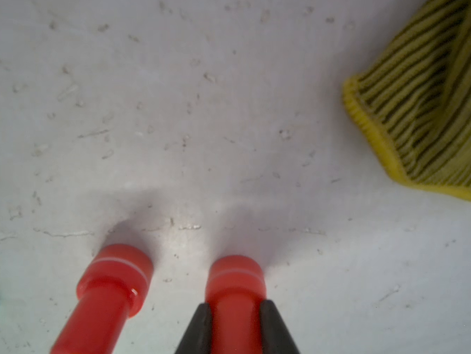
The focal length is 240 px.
> Check the distance from my fingertips to the red stamp at 234,335. Report lengths in cm.
1.7 centimetres
